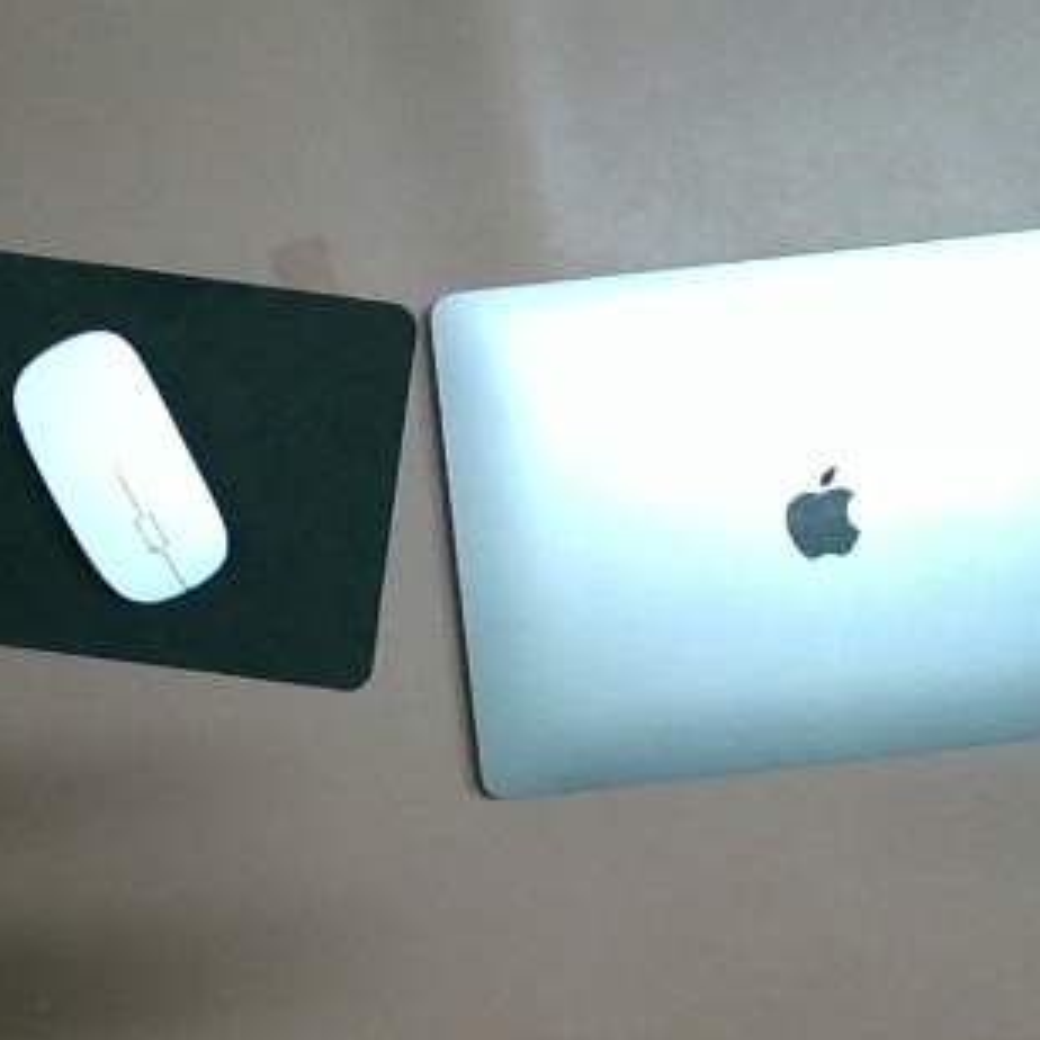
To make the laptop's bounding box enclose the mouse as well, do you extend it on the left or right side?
left
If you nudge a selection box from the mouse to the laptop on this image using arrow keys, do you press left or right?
right
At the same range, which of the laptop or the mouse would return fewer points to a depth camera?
the mouse
